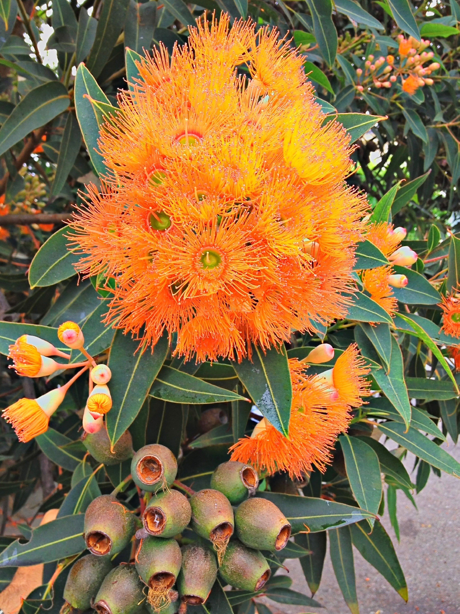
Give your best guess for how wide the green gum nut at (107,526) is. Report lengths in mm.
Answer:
Around 24 millimeters across.
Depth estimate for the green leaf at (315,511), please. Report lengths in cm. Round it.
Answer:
It's 34 centimeters away.
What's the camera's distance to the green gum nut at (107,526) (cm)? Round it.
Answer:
I'd say 30 centimeters.
